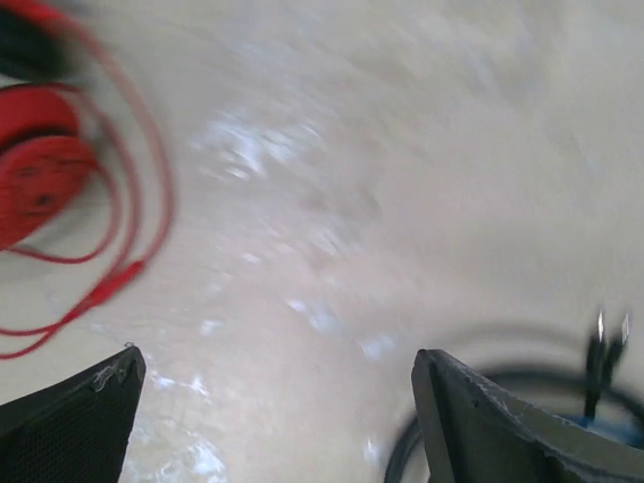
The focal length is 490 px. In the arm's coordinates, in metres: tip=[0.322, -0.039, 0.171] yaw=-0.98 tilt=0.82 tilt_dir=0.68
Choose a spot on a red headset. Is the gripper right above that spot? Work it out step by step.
Red headset: at (7, 164)
Spot straight below the gripper: (324, 313)
Error right in the picture ≈ -0.153 m
Error up in the picture ≈ 0.079 m
Picture right, in the arm's axes = (cos(yaw), sin(yaw)) = (cos(-0.98), sin(-0.98)) = (0.557, -0.830)
Picture up, in the arm's axes = (-sin(yaw), cos(yaw)) = (0.830, 0.557)
Move = error right * picture right + error up * picture up = -0.153 * (0.557, -0.830) + 0.079 * (0.830, 0.557) = (-0.020, 0.171) m
Target = tip + move = (0.322, -0.039) + (-0.020, 0.171) = (0.302, 0.132) m
Length of the move = sqrt((-0.020)^2 + 0.171^2) = 0.172 m
Lined up (within 0.02 m)? 0.172 >= 0.02, so no
